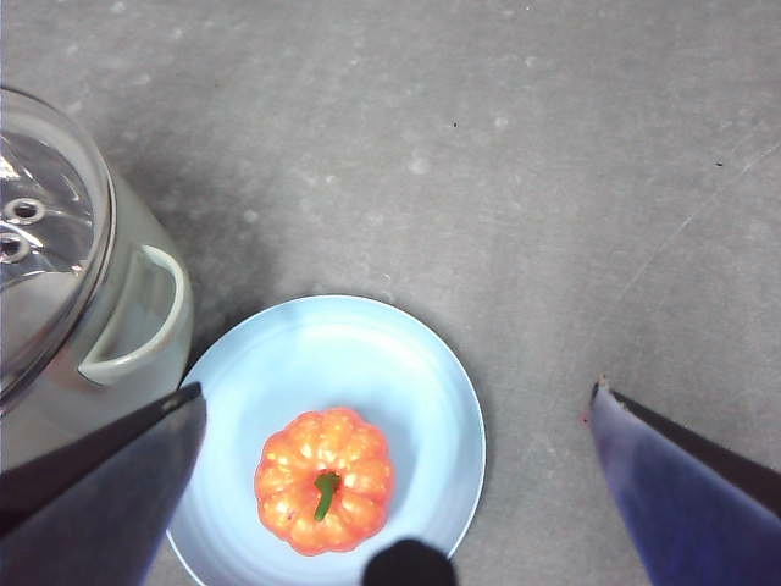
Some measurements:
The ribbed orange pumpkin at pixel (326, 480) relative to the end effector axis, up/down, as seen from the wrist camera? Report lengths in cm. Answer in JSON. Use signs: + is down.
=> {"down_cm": 12.9}
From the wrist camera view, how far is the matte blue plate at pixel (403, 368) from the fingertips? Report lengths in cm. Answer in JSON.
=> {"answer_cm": 24.8}
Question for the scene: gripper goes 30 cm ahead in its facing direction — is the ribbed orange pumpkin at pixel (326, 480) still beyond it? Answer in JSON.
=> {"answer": false}
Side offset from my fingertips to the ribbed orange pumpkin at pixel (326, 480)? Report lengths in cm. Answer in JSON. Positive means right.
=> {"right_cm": -3.9}
